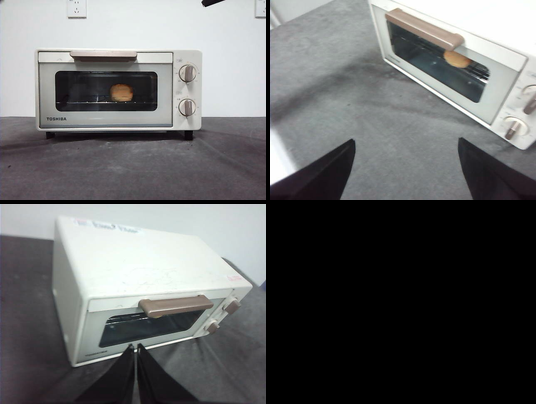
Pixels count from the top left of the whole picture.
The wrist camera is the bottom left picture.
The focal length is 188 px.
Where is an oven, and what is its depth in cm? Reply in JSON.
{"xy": [141, 275], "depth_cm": 29.8}
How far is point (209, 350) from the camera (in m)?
0.522
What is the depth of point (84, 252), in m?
0.293
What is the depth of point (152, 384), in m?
0.074
